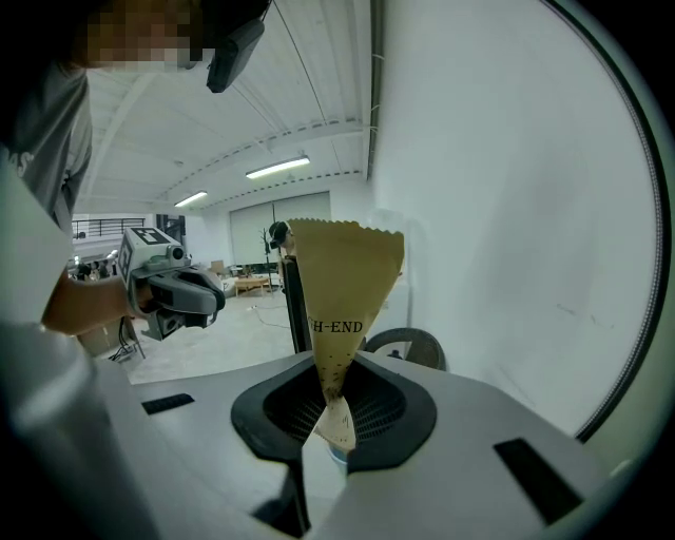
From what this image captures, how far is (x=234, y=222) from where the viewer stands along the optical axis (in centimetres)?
396.4

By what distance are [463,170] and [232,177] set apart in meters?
3.875

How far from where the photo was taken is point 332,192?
3682 mm

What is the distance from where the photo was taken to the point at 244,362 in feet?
4.584

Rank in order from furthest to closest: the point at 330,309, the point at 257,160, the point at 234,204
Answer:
the point at 234,204 → the point at 257,160 → the point at 330,309

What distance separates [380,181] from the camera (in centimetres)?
218.8

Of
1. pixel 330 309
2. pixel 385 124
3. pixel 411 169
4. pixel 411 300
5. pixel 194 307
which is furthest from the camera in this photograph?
pixel 385 124

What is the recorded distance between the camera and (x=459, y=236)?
46.4 cm

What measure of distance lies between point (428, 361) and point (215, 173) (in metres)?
3.888

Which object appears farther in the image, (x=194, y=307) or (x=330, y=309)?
(x=194, y=307)

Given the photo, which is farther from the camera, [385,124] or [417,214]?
[385,124]

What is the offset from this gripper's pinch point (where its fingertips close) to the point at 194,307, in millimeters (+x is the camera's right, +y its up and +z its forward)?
(-161, 10, 39)

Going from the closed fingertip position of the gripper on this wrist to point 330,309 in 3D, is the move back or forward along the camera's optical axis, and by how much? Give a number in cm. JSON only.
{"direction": "back", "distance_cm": 3.2}

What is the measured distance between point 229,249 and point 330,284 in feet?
17.114

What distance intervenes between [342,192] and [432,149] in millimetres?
3432

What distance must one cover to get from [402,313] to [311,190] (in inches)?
145.65

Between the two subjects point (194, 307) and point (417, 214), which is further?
point (417, 214)

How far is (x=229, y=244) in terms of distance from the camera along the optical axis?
4.105 metres

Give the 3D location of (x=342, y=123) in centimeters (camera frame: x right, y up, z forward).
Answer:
(4.4, 205.5, 178.2)

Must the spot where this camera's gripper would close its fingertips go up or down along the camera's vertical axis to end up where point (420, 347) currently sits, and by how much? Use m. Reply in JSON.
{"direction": "down", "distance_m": 0.350}

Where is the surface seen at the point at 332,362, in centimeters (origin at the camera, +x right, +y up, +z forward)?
(-0.4, -5.2, 8.2)

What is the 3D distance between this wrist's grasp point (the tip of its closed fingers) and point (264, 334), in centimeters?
226.3

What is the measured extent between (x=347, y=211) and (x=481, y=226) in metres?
3.639

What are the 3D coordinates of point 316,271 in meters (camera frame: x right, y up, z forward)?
(-0.010, -0.001, 0.071)

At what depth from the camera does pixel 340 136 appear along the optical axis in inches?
74.23

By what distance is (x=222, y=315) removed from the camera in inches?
101.33

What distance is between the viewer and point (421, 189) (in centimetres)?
75.2
